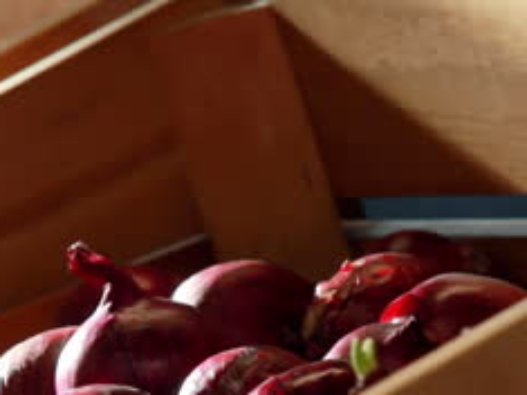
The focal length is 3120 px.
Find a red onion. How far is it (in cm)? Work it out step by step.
Pixel: (135, 346)
Edge pixels: (59, 360), (207, 335)
Size in pixels = √((207 - 59)² + (360 - 335)²) = 150 px
Real size ≈ 7.0 cm
Depth = focal length × real size / size in pixels = 3120 × 7.0 / 150 = 145.6 cm
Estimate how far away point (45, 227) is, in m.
1.734
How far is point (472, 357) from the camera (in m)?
1.112
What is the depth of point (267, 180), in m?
1.669
